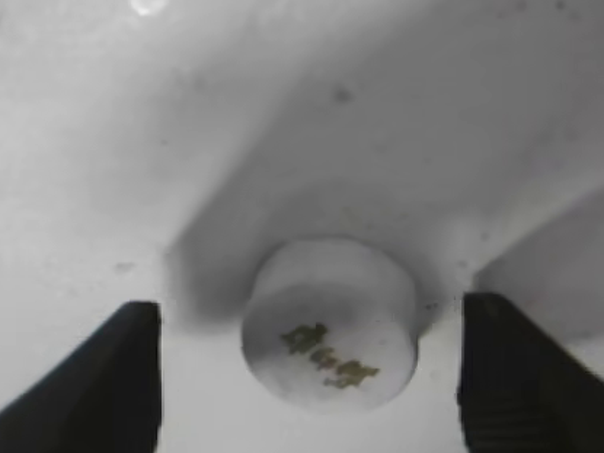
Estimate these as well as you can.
Does point (553, 155) or point (26, 344) sit farther from the camera?
point (26, 344)
Which is more close to camera, point (530, 117) or point (144, 195)?
point (530, 117)
Report the depth value at point (224, 191).
11.1 centimetres
What's the distance from my viewpoint to point (40, 92)?
10.7 centimetres
distance from point (40, 92) to point (553, 155)?
7.5 centimetres
How far is point (138, 372) from where the picture was taken?
10.6 centimetres
